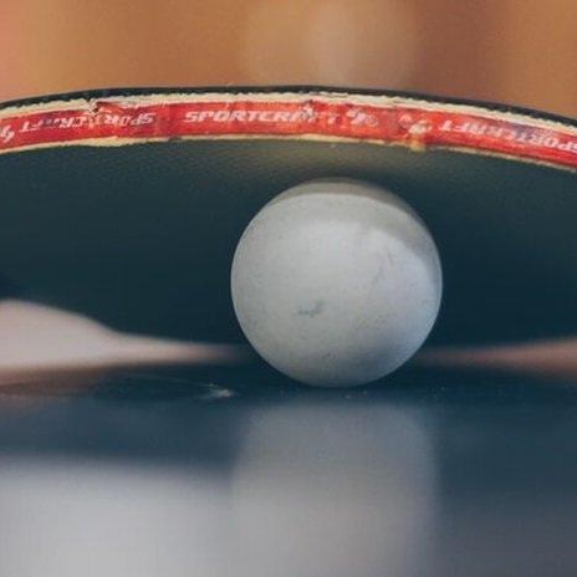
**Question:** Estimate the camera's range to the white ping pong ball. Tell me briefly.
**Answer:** Estimated at 40.6 cm.

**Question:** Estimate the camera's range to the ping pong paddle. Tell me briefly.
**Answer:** Estimated at 44.1 cm.

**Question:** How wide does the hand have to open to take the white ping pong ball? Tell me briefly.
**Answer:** Probably around 3.9 cm.

